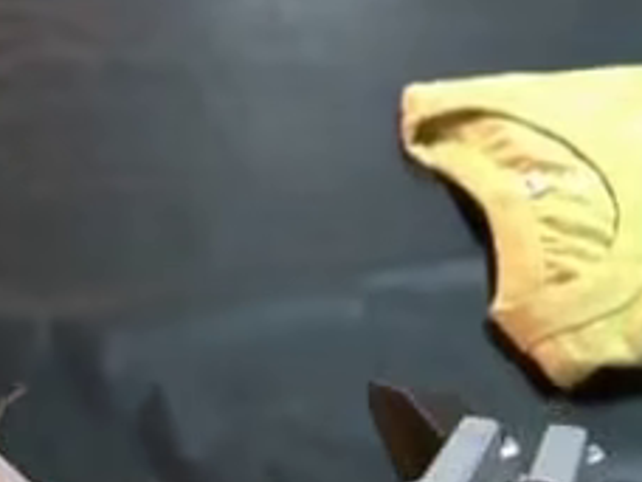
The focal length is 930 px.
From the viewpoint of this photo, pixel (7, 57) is 51.4 cm away.
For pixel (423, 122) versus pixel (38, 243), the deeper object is pixel (423, 122).
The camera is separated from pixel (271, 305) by 37.4 cm.
